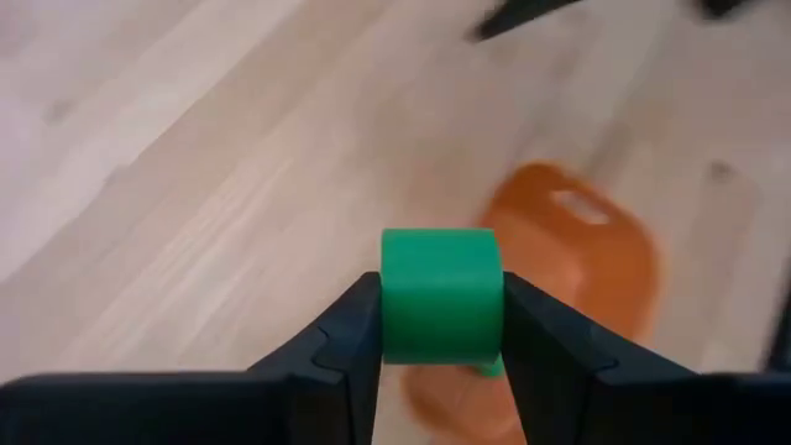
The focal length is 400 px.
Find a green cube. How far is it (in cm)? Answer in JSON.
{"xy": [441, 297], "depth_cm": 9.3}
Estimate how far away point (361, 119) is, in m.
0.270
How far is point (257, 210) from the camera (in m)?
0.239
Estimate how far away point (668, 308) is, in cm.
28.7
